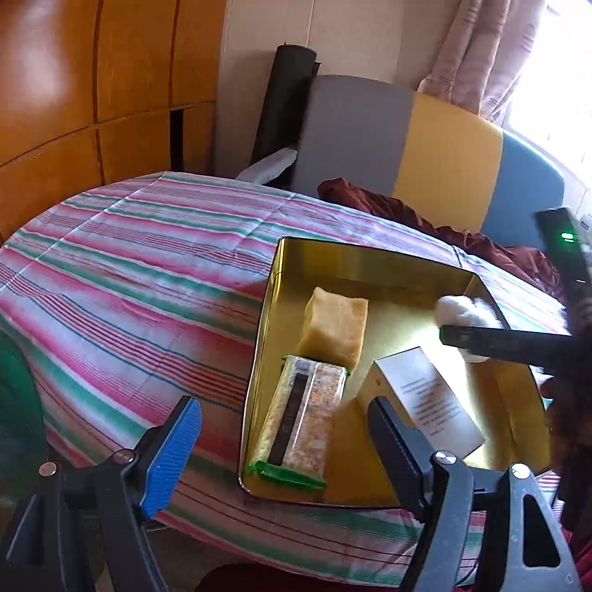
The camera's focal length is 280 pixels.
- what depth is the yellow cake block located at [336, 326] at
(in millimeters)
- 255 millimeters
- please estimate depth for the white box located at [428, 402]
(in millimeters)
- 173 millimeters
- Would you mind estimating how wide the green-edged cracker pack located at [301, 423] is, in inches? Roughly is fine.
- 2 inches
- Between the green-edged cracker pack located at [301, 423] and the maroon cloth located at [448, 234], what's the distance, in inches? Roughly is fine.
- 21 inches
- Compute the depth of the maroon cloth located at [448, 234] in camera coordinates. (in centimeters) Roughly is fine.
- 52 centimeters
